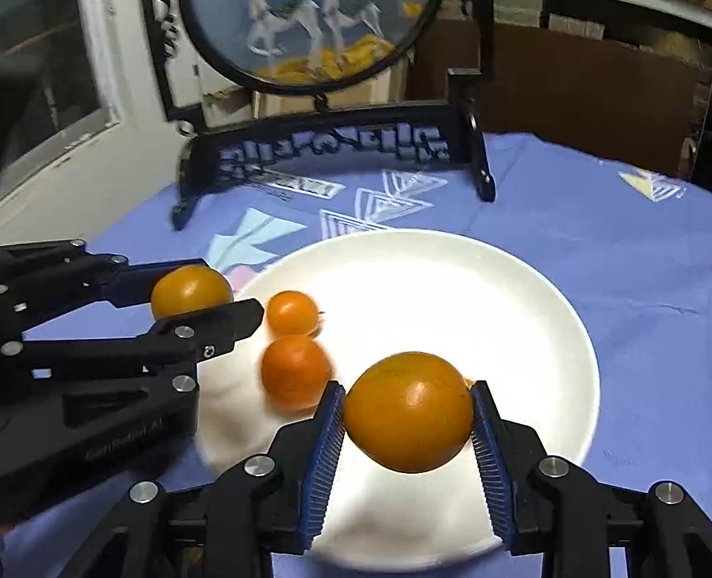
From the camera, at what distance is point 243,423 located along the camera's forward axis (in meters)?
0.234

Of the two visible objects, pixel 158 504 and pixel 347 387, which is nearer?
pixel 158 504

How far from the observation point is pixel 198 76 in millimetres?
1220

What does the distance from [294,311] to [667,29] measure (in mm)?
1158

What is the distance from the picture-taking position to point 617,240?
0.336 m

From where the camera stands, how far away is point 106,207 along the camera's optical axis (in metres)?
1.146

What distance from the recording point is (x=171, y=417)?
0.093 metres

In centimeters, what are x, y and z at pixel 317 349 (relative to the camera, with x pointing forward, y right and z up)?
(22.8, -2.2, -3.5)

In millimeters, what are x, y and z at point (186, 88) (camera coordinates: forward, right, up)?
(1218, -638, 718)

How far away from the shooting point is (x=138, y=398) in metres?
0.093

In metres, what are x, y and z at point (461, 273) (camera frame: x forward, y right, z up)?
(0.306, 0.083, 0.013)

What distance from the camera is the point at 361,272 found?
1.067ft

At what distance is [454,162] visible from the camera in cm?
47.7

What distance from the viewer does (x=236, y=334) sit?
15.6cm

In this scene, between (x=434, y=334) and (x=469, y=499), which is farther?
(x=434, y=334)

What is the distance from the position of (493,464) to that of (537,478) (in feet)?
0.044

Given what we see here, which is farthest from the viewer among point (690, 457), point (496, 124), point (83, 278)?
point (496, 124)

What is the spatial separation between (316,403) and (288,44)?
378mm

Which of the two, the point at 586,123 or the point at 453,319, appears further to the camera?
the point at 586,123

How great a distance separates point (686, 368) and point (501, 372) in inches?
5.95

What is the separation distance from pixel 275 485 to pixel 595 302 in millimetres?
299

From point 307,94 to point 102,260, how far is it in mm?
345

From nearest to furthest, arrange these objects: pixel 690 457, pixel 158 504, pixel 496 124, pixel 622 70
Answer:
pixel 158 504 < pixel 690 457 < pixel 622 70 < pixel 496 124
